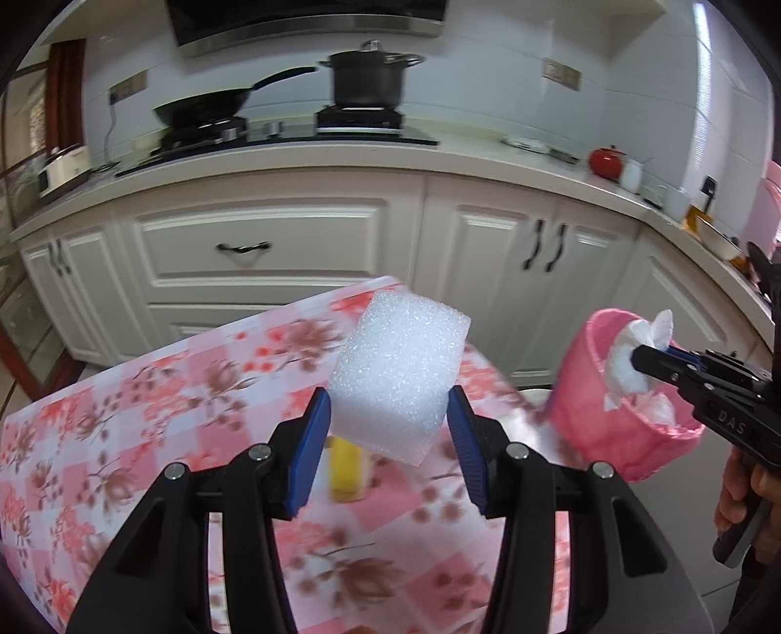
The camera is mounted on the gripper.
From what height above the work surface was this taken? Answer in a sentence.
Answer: It's 267mm up.
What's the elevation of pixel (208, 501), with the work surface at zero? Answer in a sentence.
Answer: It's 187mm up.
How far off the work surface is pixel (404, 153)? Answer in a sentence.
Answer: It's 190mm up.
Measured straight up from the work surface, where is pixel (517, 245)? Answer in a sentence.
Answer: Its height is 20mm.
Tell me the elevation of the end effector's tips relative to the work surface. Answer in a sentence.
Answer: I'd estimate 157mm.
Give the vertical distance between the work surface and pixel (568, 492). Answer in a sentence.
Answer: Its height is 195mm.
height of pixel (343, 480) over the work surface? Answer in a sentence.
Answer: Its height is 48mm.
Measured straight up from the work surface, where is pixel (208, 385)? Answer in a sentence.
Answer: Its height is 0mm.
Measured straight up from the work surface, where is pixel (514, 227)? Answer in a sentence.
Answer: Its height is 62mm.
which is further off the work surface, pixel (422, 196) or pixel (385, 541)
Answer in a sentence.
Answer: It's pixel (422, 196).
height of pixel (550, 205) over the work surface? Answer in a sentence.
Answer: Its height is 128mm.
